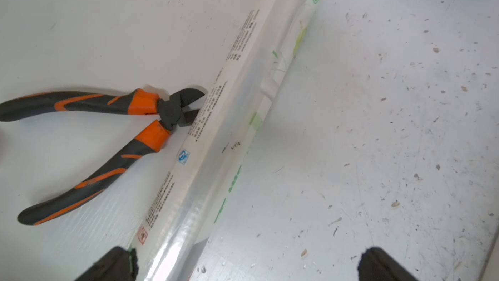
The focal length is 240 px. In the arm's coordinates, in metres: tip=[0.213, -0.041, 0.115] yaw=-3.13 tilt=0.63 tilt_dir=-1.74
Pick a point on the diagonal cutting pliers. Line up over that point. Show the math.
Diagonal cutting pliers: at (153, 136)
Where the gripper would land: (230, 208)
Offset right in the picture ~ -0.062 m
Offset up in the picture ~ 0.055 m
Picture right, in the arm's axes = (cos(yaw), sin(yaw)) = (cos(-3.13), sin(-3.13)) = (-1.000, -0.012)
Picture up, in the arm's axes = (-sin(yaw), cos(yaw)) = (0.012, -1.000)
Move = offset right * picture right + offset up * picture up = -0.062 * (-1.000, -0.012) + 0.055 * (0.012, -1.000) = (0.063, -0.054) m
Goal = tip + move = (0.213, -0.041) + (0.063, -0.054) = (0.276, -0.095) m
Distance to move = sqrt(0.063**2 + (-0.054)**2) = 0.083 m
Lined up before the move (within 0.02 m)? 0.083 >= 0.02, so no
